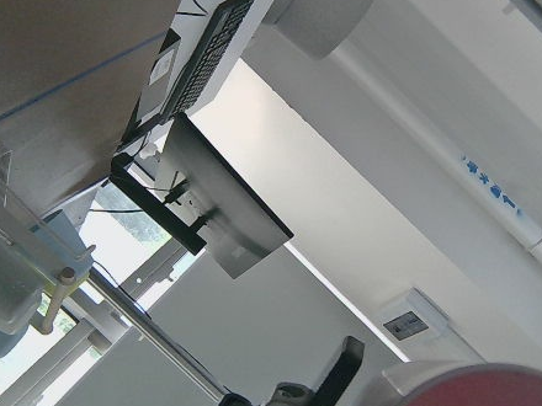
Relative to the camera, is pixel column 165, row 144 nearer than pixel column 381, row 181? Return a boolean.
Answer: True
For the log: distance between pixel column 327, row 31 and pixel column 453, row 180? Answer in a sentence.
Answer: The distance from pixel column 327, row 31 to pixel column 453, row 180 is 0.9 m.
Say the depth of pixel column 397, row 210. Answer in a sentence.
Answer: The camera sees pixel column 397, row 210 at a depth of 2.4 m.
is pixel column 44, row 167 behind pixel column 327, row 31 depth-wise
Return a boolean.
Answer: False
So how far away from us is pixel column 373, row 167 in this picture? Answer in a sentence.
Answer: Seen from the camera, pixel column 373, row 167 lies at a depth of 2.5 m.
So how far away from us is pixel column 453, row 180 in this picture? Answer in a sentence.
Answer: From the viewpoint of this photo, pixel column 453, row 180 is 2.6 m away.
